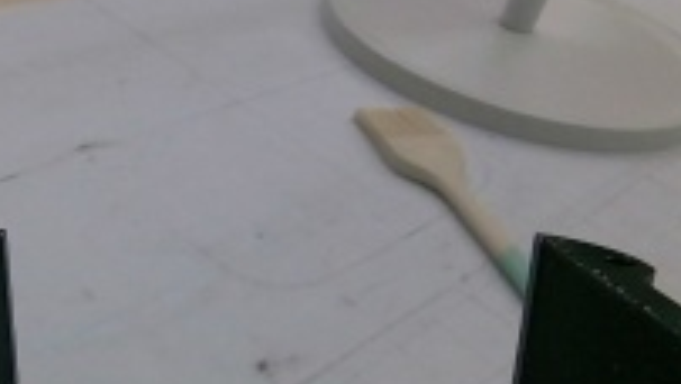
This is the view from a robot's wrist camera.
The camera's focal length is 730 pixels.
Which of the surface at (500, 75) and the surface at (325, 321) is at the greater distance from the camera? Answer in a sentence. Between the surface at (325, 321) and the surface at (500, 75), the one that lies farther from the camera is the surface at (500, 75).
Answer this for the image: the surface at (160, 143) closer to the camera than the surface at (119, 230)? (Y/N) N
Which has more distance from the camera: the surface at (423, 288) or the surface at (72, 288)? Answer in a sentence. Of the two, the surface at (72, 288) and the surface at (423, 288), the farther is the surface at (423, 288).
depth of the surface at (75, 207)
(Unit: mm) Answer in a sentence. Along the camera's viewing axis, the surface at (75, 207) is 241 mm out.
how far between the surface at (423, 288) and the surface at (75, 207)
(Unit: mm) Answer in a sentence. In the real scene, the surface at (423, 288) and the surface at (75, 207) are separated by 121 mm, point to point.
